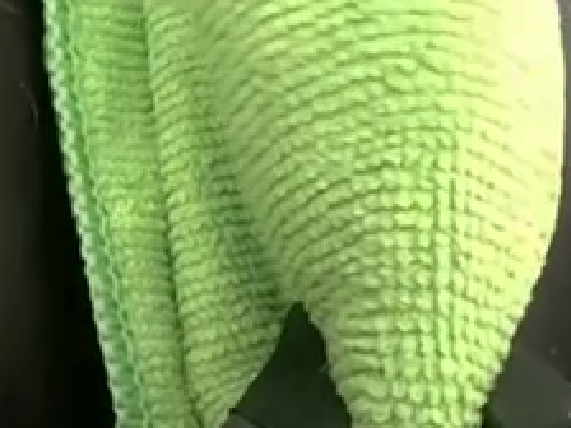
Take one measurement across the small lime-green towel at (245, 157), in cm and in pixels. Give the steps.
Physical span ≈ 6.1 cm
Edges: (71, 180), (561, 118)
Apparent span = √((561 - 71)² + (180 - 118)²) = 494 px
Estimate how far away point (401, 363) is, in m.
0.081
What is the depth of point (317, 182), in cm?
8.7
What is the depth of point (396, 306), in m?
0.083
